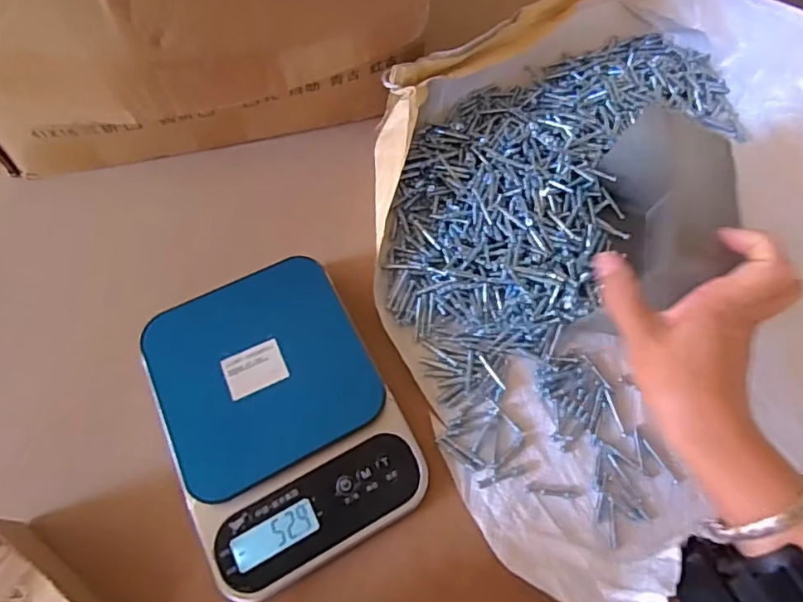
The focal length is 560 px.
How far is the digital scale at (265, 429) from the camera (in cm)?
38.8
